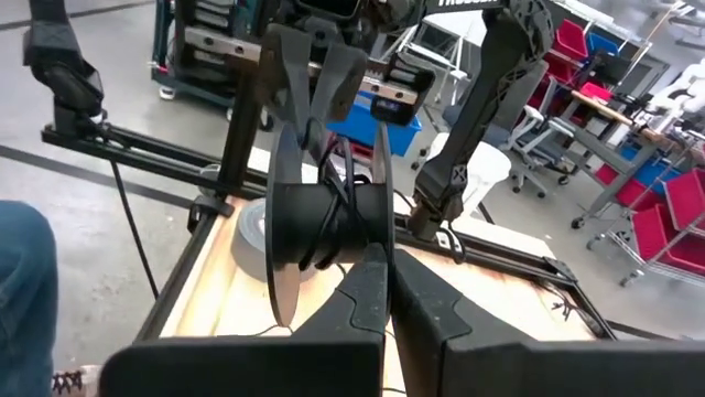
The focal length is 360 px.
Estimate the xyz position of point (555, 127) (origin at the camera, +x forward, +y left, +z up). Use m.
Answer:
(3.332, -1.900, 0.688)

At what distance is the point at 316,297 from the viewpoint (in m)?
0.495

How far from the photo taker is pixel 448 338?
5.9cm

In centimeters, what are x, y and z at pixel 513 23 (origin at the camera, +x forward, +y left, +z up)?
(46.0, -20.8, 23.0)

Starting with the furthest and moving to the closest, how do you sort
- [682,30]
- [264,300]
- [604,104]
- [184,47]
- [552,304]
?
[682,30], [604,104], [552,304], [264,300], [184,47]

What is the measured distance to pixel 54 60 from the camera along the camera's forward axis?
0.478 m

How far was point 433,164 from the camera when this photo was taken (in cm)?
62.4

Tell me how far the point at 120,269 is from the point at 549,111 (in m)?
3.853

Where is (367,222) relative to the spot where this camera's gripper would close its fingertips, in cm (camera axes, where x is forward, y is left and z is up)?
(1.8, 0.6, 1.1)

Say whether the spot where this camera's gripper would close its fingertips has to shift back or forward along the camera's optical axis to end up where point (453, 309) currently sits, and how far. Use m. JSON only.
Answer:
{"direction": "back", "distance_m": 0.042}

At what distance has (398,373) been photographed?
1.458ft

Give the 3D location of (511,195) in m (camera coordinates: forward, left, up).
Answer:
(3.344, -1.484, 0.044)

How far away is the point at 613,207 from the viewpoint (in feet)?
10.937

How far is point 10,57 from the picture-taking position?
2045 mm

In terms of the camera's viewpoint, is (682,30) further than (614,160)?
Yes

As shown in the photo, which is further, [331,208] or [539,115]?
[539,115]

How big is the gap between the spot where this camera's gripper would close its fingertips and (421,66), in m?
0.207

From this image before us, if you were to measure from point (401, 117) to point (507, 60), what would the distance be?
28.4 centimetres

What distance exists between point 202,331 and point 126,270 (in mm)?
1095

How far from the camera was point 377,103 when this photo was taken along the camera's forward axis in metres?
0.292

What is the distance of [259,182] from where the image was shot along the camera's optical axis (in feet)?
2.097

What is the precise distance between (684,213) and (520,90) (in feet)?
4.698

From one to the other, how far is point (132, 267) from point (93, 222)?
0.920ft

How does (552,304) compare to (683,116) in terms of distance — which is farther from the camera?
(683,116)

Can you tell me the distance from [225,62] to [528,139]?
371.1 centimetres

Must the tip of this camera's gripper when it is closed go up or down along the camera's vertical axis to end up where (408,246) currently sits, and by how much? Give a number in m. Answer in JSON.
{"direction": "down", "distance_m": 0.068}

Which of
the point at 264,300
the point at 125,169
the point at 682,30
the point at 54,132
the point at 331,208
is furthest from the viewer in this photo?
the point at 682,30
